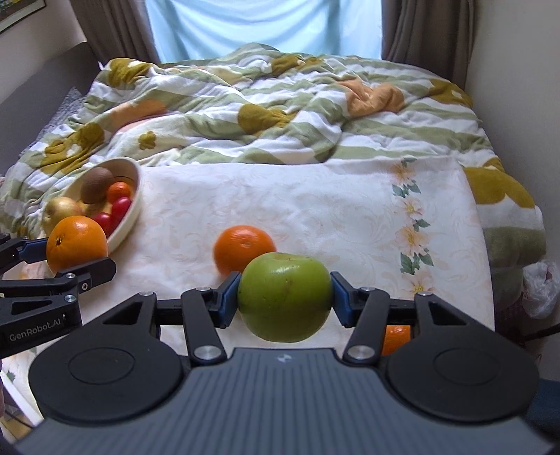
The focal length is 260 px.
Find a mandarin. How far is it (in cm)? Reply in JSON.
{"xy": [238, 245], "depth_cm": 21.8}
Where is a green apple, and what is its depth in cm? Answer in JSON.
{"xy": [284, 293], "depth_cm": 10.7}
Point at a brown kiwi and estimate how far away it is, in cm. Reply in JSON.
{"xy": [98, 179], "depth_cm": 30.6}
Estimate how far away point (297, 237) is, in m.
0.266
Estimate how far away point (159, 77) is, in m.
0.792
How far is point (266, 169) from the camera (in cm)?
34.5
